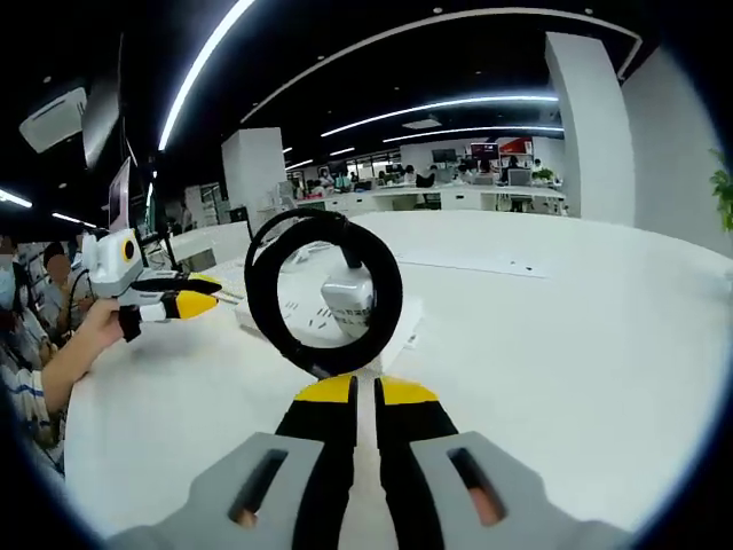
closest to cam between the charger at x=348, y=300 and the surface at x=523, y=243?
the charger at x=348, y=300
Let me check the distance from the charger at x=348, y=300 to the power strip at x=300, y=316. (Unit: centimetres) Round it.
8 cm
Who's farther from the camera here, the power strip at x=300, y=316 or the surface at x=463, y=283?
the surface at x=463, y=283
depth check: the surface at x=360, y=480 vs the surface at x=475, y=81, which is farther
the surface at x=475, y=81
Identify the one closer to the camera: the surface at x=409, y=391 or the surface at x=253, y=328.
the surface at x=409, y=391
